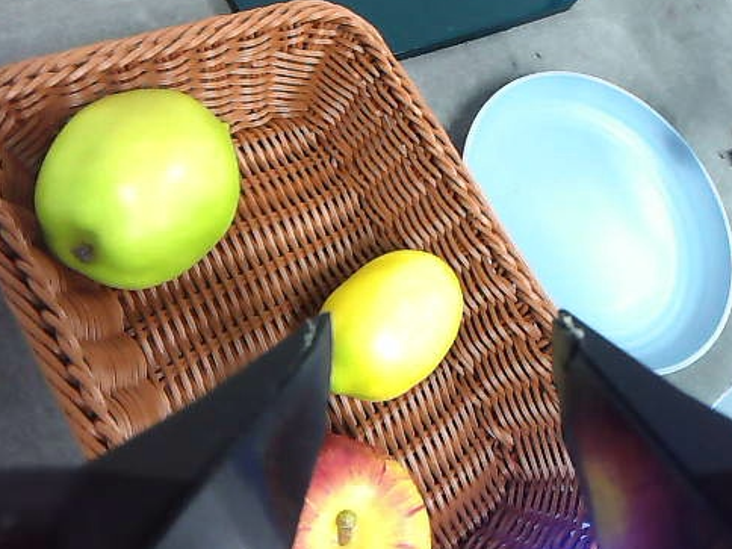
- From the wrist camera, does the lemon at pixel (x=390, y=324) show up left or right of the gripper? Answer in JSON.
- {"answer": "left"}
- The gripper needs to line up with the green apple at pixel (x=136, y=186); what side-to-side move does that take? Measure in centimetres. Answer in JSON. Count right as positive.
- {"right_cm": -11.1}
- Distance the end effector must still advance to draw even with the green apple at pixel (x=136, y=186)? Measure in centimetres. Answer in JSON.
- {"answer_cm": 12.1}
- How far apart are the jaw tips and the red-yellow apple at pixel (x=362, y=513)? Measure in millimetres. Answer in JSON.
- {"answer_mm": 138}
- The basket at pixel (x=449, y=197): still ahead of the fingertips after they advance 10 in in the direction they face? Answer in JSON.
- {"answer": false}
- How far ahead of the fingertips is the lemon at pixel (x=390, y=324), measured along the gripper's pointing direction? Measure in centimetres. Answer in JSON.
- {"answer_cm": 13.2}
